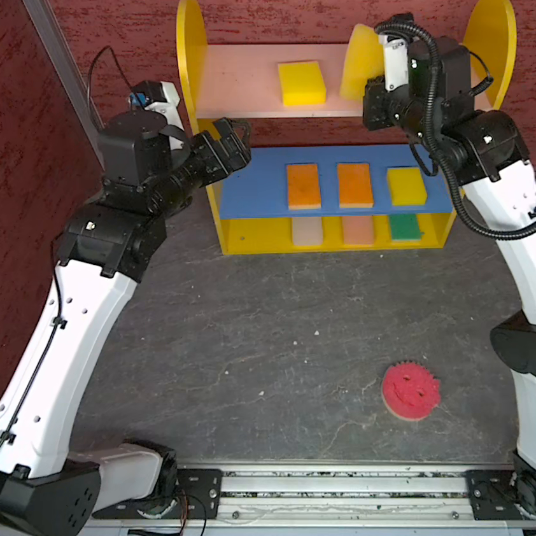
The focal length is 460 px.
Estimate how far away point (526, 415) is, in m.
0.629
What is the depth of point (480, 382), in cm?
88.5
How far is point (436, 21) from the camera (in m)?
0.952
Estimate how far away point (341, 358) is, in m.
0.908
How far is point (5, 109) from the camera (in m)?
0.840
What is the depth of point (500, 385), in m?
0.875
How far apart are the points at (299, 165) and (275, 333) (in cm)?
36.3
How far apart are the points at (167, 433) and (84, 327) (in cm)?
49.6
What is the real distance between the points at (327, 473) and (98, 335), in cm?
52.9
